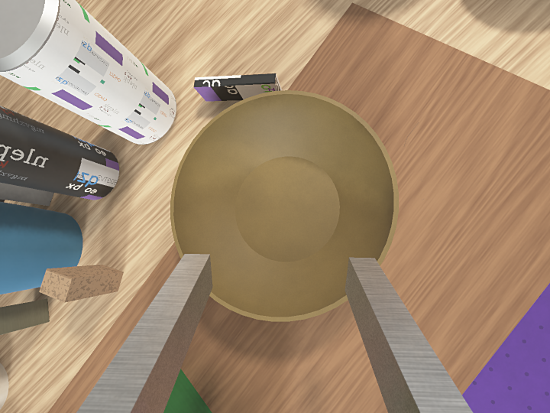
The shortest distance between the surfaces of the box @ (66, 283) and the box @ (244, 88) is 181 mm.
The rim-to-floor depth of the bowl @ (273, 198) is 42 mm.
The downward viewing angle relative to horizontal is 74 deg.
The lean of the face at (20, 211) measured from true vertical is 3 deg.
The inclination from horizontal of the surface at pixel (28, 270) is 88 deg.
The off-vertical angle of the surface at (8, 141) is 0 deg.
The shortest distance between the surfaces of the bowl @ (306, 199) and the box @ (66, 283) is 88 mm.
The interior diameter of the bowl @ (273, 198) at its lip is 152 mm.
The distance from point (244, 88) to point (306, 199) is 110 mm.
